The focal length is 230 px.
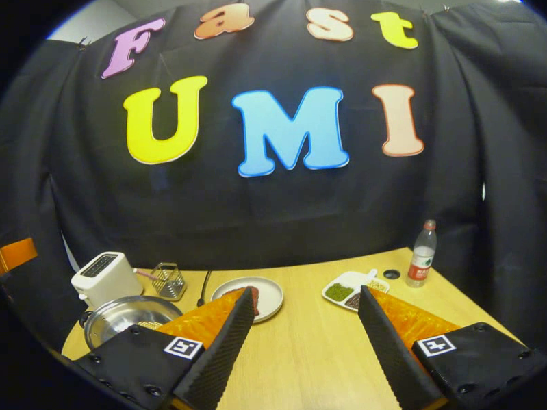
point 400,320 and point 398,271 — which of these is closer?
point 400,320

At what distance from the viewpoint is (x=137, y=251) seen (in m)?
0.75

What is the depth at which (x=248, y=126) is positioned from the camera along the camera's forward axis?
640 millimetres

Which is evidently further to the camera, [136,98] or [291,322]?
[136,98]

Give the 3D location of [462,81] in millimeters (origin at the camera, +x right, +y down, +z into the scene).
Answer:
(743, -581, 499)

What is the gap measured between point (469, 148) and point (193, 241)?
1121 millimetres

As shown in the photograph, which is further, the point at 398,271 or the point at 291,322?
the point at 398,271

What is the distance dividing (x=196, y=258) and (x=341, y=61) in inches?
37.05

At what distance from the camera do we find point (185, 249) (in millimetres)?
743

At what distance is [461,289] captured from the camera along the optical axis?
670 millimetres

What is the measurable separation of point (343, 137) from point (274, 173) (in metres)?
0.26

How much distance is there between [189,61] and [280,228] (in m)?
0.75

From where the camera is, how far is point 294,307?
51.7cm

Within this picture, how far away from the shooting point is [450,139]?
1.933ft

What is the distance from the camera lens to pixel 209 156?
66.3 cm

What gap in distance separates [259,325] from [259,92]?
0.75m

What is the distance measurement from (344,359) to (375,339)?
35.8cm

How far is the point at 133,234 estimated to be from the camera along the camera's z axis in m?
0.74

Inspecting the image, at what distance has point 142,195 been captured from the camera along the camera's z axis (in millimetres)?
693

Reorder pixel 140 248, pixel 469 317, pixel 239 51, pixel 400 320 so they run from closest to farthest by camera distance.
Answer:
pixel 400 320
pixel 469 317
pixel 239 51
pixel 140 248

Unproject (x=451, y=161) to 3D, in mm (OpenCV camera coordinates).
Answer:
(657, -187, 607)

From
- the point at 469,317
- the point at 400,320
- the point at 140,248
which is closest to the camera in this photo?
the point at 400,320

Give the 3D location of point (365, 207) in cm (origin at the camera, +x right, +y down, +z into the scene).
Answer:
(31.2, 1.2, 69.8)
